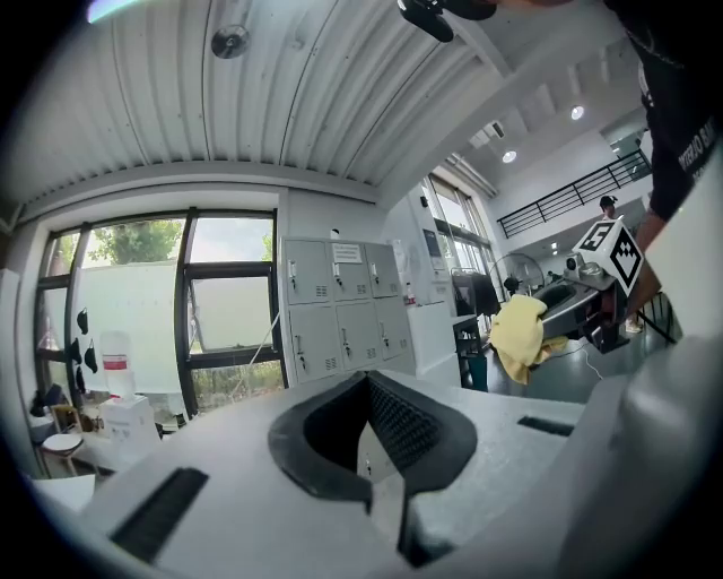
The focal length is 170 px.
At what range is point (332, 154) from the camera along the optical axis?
4.970ft

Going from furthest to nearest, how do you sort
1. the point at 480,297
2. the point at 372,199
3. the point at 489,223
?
the point at 489,223
the point at 480,297
the point at 372,199

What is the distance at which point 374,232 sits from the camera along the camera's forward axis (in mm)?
2025

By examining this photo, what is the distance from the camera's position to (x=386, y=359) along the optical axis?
117.8 cm

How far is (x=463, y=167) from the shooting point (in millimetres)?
4201

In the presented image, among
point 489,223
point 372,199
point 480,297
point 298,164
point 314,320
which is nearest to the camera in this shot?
point 314,320

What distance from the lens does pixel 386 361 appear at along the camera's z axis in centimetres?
117.3

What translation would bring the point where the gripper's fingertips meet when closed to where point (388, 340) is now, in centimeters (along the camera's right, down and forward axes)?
(17.5, 34.1, 110.5)

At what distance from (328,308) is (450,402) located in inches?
40.97

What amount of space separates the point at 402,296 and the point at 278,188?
1663mm

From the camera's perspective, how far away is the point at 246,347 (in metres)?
1.53

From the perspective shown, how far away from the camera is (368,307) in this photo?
1210mm

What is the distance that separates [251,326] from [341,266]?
1191mm

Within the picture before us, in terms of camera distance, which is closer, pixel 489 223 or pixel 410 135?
pixel 410 135

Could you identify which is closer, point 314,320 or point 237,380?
point 314,320

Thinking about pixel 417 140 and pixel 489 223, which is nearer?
pixel 417 140

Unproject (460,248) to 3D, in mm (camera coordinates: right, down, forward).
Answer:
(2284, -920, 3656)

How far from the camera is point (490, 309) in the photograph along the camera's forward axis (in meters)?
2.45

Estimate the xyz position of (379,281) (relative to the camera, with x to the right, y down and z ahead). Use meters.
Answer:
(0.122, -0.048, 1.300)

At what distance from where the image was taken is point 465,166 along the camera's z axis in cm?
414.5

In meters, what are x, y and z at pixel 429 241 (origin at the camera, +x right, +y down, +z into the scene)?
(1.053, -0.725, 2.552)

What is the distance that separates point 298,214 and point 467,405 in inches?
74.12

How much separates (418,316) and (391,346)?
0.34 meters

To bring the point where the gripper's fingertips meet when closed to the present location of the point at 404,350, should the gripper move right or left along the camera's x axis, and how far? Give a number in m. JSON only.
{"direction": "right", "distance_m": 0.319}

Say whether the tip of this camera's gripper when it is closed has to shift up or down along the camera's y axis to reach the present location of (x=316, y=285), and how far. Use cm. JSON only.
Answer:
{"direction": "up", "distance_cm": 6.5}

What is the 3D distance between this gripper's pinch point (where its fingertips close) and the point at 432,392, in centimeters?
4.5

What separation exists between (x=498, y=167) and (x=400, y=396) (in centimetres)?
778.9
